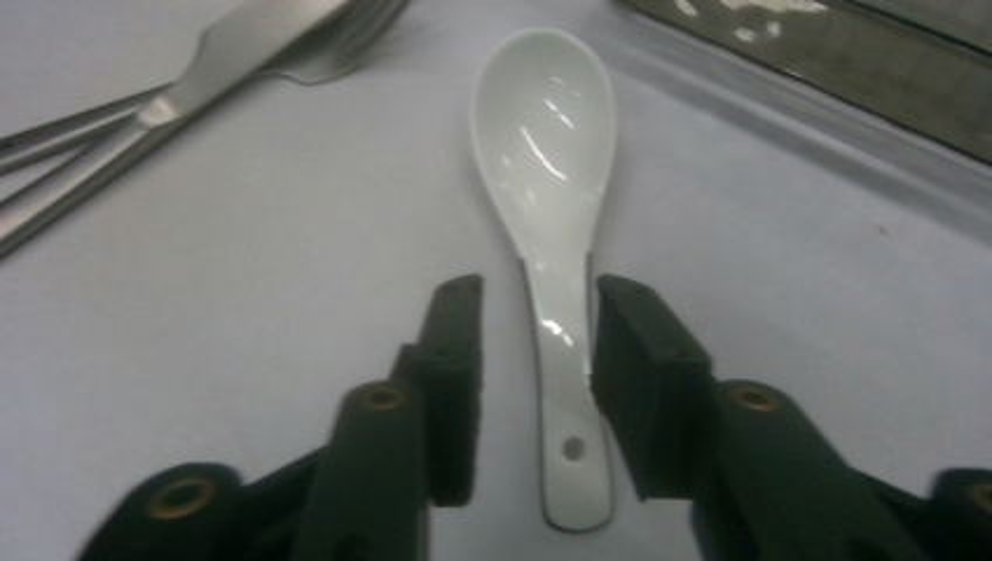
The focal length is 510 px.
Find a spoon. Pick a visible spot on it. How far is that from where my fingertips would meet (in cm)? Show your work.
Where the fingertips would meet: pixel (535, 310), depth: about 11.2 cm
Spoon: pixel (541, 106), depth: about 15.4 cm
Ahead = object depth - fingertip depth = 15.4 - 11.2 = 4.2 cm
Right of the fingertips: about 0.5 cm
Down from the fingertips: about -5.9 cm
Distance = sqrt(ahead^2 + right^2 + down^2) = sqrt(4.2^2 + 0.5^2 + (-5.9)^2) = 7.3 cm
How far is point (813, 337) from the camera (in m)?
0.137
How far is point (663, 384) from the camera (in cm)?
7.0
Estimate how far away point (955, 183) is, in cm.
14.7
